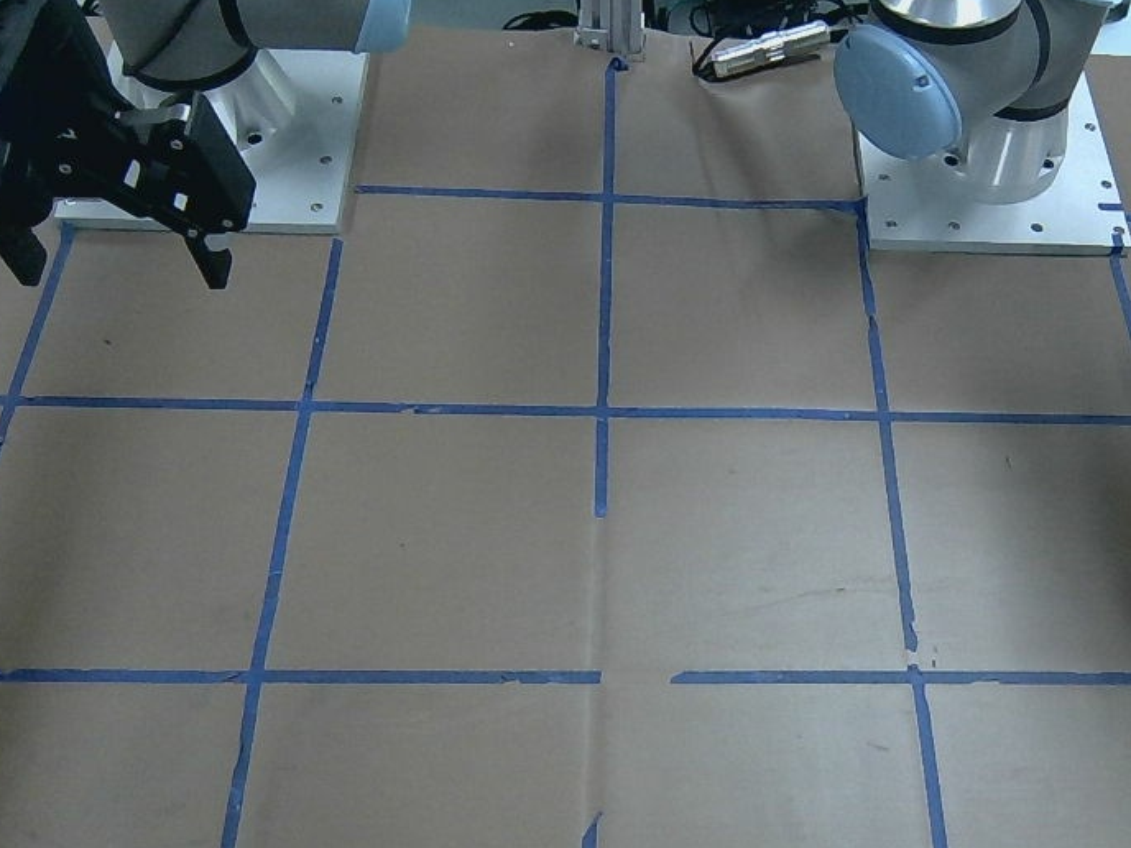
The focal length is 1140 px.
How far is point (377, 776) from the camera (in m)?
0.808
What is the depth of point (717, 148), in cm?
112.7
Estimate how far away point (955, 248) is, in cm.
108.1
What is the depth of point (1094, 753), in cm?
84.2
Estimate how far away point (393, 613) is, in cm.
87.1
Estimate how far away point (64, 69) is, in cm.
44.1
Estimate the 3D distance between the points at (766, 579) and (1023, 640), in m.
0.203
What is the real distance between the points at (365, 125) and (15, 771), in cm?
66.1
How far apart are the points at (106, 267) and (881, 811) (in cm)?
81.7
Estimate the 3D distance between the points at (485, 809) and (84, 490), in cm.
42.1
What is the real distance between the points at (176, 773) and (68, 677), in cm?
11.5
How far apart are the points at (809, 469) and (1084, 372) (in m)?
0.277
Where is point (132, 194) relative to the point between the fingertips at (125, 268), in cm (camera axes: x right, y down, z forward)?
3.7, -1.8, -6.9
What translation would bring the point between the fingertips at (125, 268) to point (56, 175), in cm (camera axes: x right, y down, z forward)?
1.2, -2.2, -8.4
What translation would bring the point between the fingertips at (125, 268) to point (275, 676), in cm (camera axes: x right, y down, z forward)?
-2.6, 24.2, 27.6
